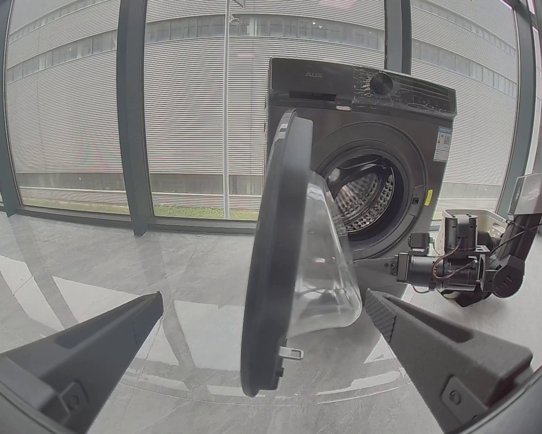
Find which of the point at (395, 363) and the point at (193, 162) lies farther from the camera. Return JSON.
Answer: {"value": "point at (193, 162)"}
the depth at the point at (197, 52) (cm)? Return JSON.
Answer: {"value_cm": 90.7}
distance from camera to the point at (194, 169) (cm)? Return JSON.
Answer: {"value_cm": 119.3}
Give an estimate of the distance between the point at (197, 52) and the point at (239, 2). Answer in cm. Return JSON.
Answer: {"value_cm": 35.1}
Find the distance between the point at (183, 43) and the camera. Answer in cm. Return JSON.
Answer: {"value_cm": 87.7}
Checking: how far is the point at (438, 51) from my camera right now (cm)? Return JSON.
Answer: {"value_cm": 87.3}
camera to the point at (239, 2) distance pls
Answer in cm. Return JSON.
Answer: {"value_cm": 76.8}
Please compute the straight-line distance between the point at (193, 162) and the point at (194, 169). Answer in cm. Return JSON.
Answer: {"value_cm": 4.0}
